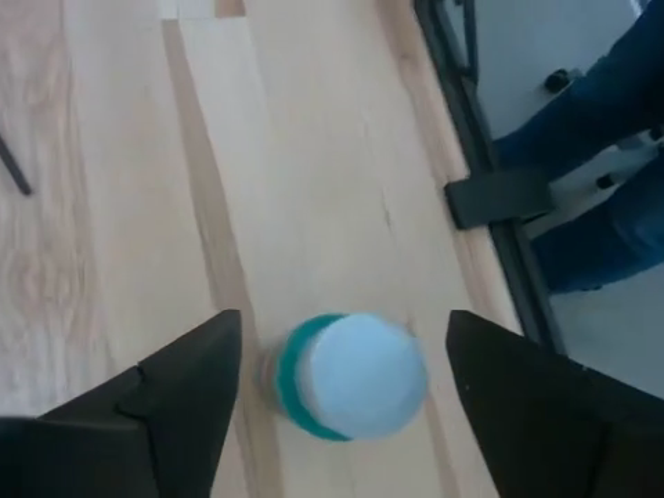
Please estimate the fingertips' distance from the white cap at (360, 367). Estimated at 1.1 cm.
